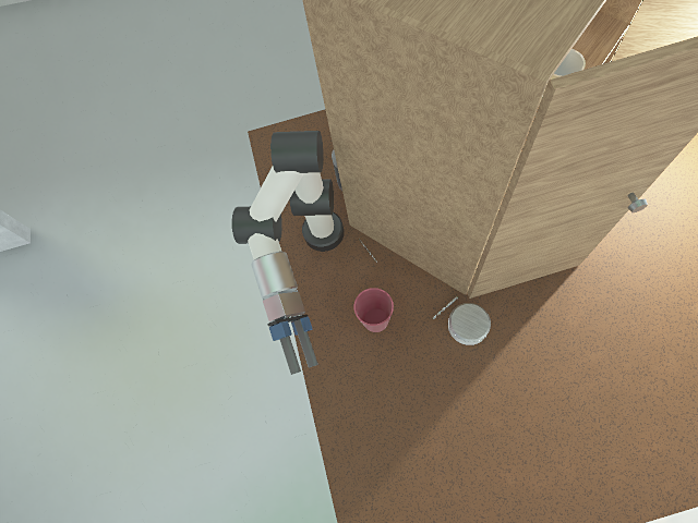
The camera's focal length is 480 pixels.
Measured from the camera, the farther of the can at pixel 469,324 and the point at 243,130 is the point at 243,130.
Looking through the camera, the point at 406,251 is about 105.7 cm away.
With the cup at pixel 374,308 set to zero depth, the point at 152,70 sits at 144.2 cm.
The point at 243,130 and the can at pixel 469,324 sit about 167.6 cm from each other.
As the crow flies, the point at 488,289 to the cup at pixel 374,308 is 24.8 cm.
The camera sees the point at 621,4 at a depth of 87.5 cm.
